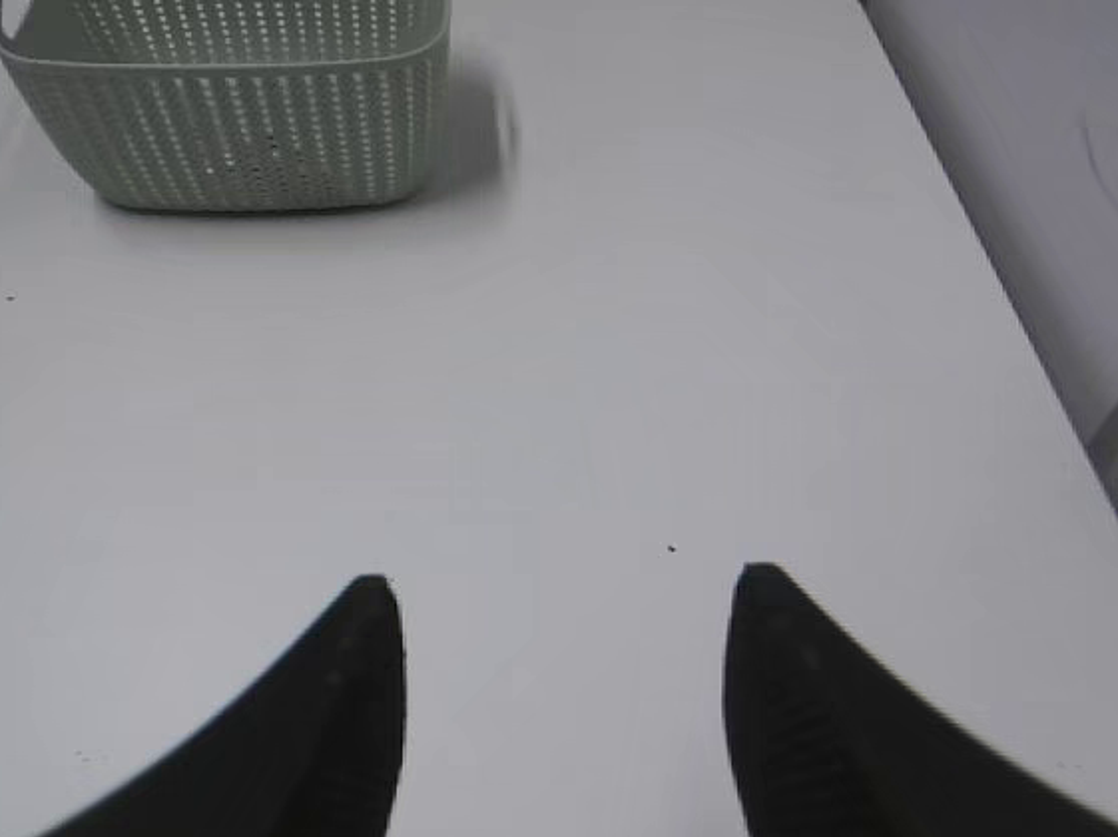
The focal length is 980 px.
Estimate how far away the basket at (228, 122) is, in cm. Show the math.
Real size ≈ 18.5 cm
Edge pixels: (28, 106), (439, 106)
Apparent size = 439 - 28 = 411 px
Depth = focal length × real size / apparent size = 980 × 18.5 / 411 = 44.1 cm
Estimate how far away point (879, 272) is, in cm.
49.4
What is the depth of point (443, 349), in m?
0.454
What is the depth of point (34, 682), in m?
0.351
